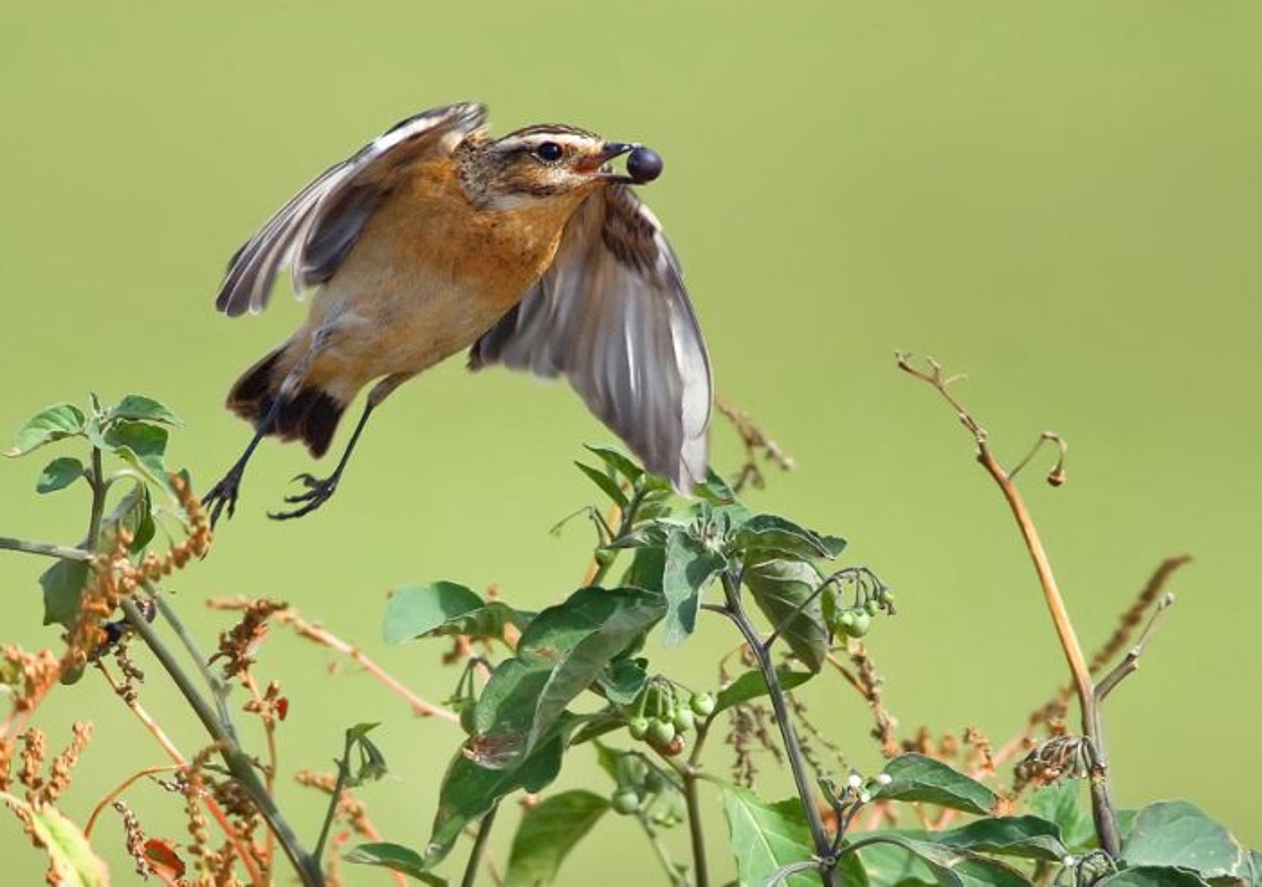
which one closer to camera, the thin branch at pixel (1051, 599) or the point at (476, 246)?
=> The thin branch at pixel (1051, 599).
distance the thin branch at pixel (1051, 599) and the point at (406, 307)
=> 12.8 inches.
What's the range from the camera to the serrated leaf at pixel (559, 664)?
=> 23.3 inches.
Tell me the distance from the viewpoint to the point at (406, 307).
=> 35.0 inches.
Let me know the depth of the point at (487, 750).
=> 23.9 inches.
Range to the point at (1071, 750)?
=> 23.6 inches.
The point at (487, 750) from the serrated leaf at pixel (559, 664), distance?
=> 1.1 inches.
